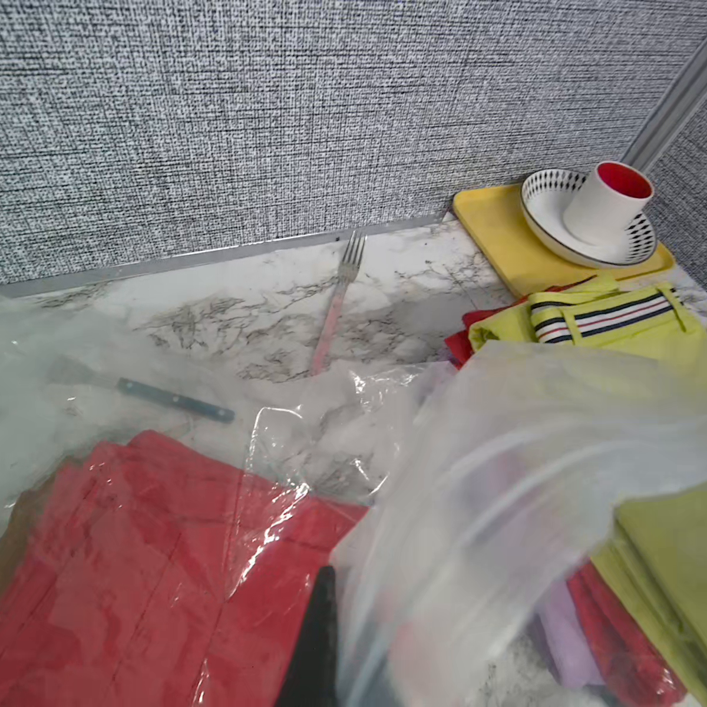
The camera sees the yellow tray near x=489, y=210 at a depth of 59.7 centimeters.
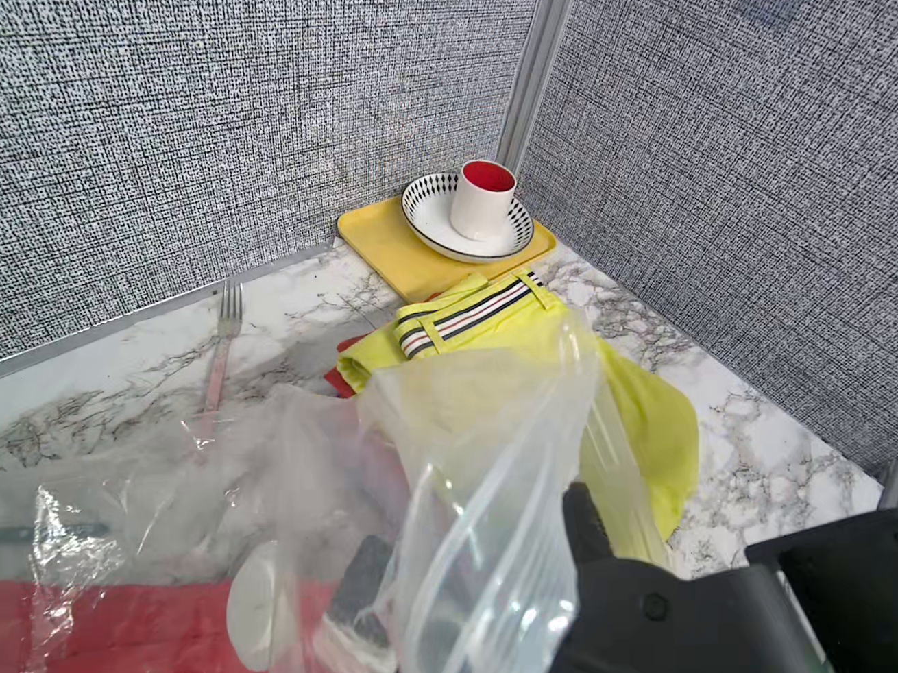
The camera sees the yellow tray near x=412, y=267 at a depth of 63.3 centimeters.
